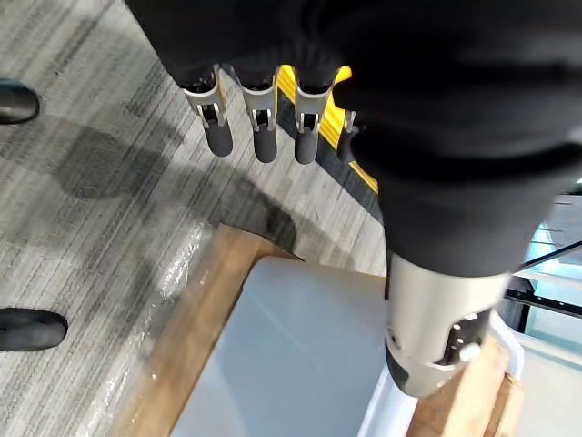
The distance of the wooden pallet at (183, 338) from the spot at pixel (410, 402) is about 0.431m.
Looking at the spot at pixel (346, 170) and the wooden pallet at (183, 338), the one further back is the spot at pixel (346, 170).
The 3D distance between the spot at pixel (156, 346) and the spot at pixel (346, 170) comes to 0.585m.
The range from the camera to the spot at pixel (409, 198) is 0.066m.
